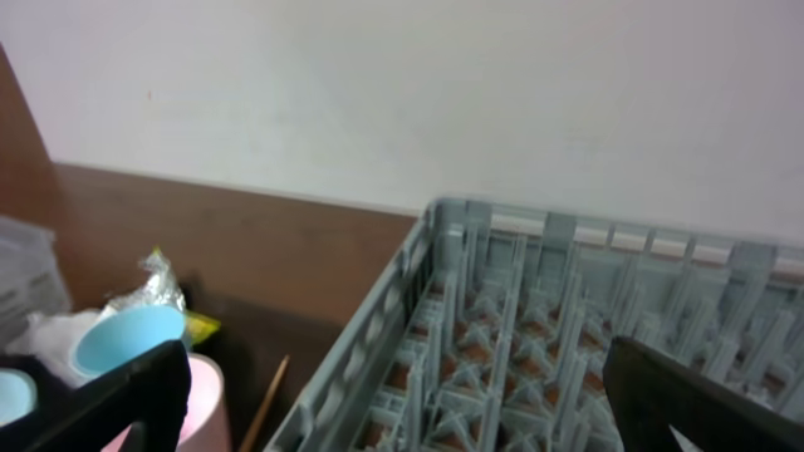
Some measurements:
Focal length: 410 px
Q: How far left or right of the fingertips is the blue cup located at [146, 325] (cm)? Reply in plain English.
A: Something like 21.4 cm left.
Q: How far left or right of the fingertips is the bowl located at [23, 399] (cm)? Reply in plain English.
A: Something like 28.5 cm left.
Q: In the image, to point at the bowl located at [23, 399], up or down for the end effector? Reply in plain English.
A: Down, in its own frame.
Q: How far in front of the end effector tip, along its axis, is the blue cup located at [146, 325] (cm)? Reply in plain English.
A: 20.2 cm from the fingertips.
